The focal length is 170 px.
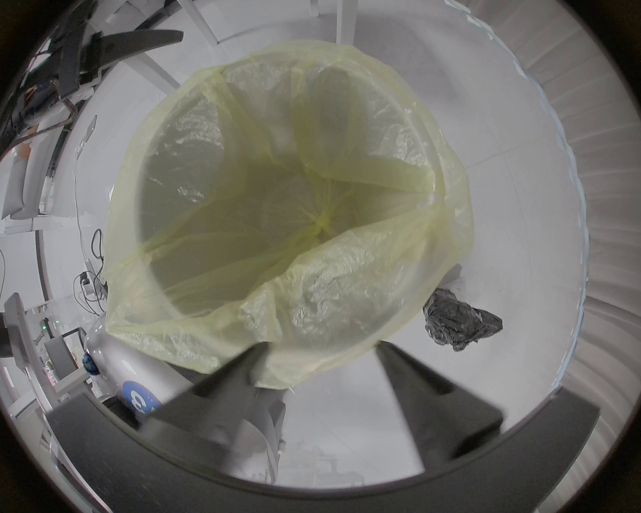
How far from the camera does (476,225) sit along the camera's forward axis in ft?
1.011

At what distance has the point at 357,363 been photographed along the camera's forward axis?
1.202 feet

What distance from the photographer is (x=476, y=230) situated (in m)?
0.310

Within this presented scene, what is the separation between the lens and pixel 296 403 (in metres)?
0.391

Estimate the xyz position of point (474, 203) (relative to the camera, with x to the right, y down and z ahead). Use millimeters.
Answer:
(352, -123, 301)

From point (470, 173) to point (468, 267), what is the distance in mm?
217

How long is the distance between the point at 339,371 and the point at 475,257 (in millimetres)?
424

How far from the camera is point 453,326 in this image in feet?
0.679

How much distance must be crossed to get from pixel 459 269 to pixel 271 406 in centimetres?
50.0

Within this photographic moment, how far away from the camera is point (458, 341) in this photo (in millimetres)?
185

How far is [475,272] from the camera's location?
323 millimetres

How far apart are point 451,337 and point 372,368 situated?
23.7 cm

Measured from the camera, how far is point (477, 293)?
32.8cm

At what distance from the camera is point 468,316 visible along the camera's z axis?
0.196m

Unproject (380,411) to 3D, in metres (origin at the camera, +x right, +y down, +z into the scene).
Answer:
(0.168, 0.431, 0.365)

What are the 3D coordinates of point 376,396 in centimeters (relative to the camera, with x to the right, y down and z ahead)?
(14.9, 36.7, 36.9)
